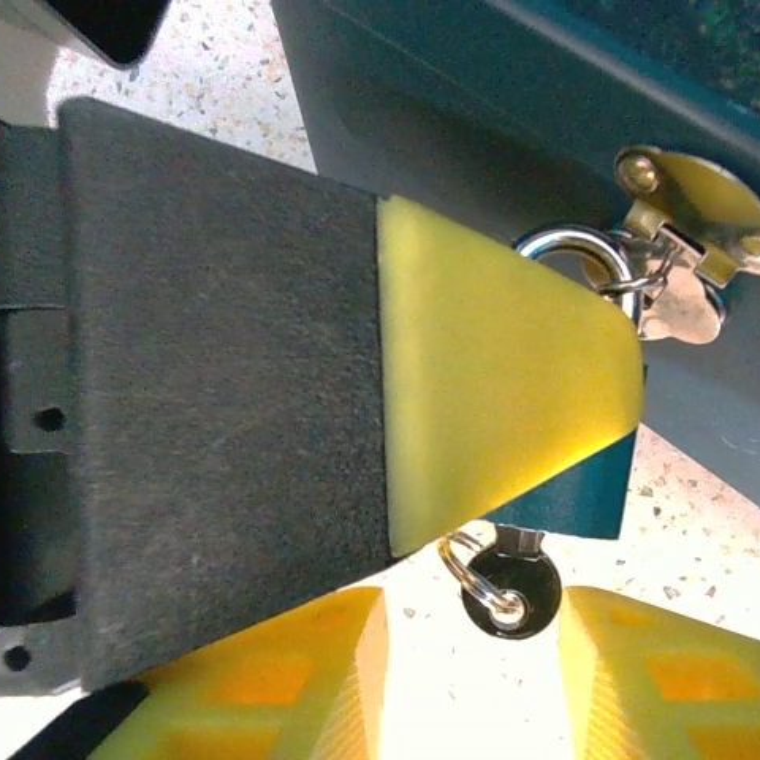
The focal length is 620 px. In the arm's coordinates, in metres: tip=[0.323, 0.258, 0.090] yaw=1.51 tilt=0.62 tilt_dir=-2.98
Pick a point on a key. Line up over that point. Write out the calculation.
Key: at (515, 562)
Spot straight below the gripper: (472, 616)
Error right in the image ≈ 0.007 m
Error up in the image ≈ 0.009 m
Image right, in the arm's axes = (cos(yaw), sin(yaw)) = (cos(1.51), sin(1.51)) = (0.061, 0.998)
Image up, in the arm's axes = (-sin(yaw), cos(yaw)) = (-0.998, 0.061)
Move = error right × image right + error up × image up = 0.007 × (0.061, 0.998) + 0.009 × (-0.998, 0.061) = (-0.009, 0.008) m
New position = tip + move = (0.323, 0.258) + (-0.009, 0.008) = (0.314, 0.266) m
Length of the move = √((-0.009)² + 0.008²) = 0.012 m
Lined up already (within 0.02 m)? 0.012 < 0.02, so yes
